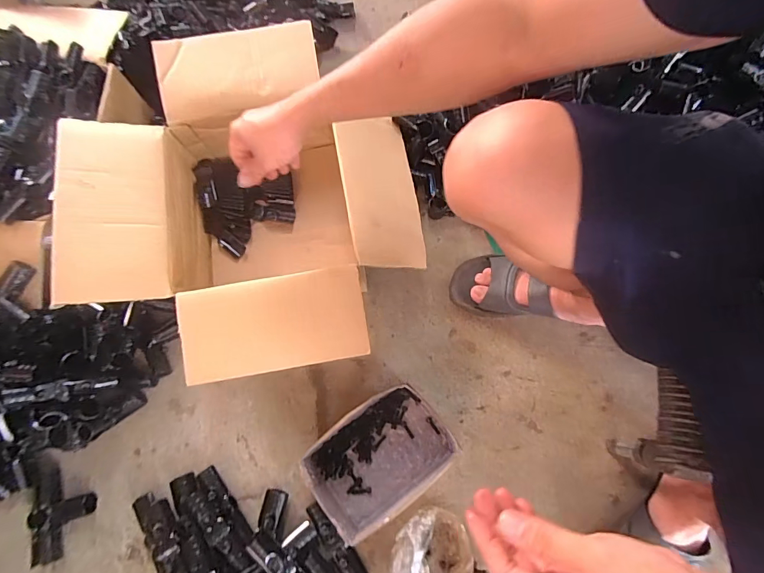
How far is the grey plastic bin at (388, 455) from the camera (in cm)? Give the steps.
Edge pixels: (319, 507), (436, 415)
Actual size ≈ 22.2 cm
Size in pixels = √((436 − 319)² + (507 − 415)²) = 149 px
Focal length ≈ 400 px
Distance from the camera = focal length × actual size / size in pixels = 400 × 22.2 / 149 = 59.6 cm
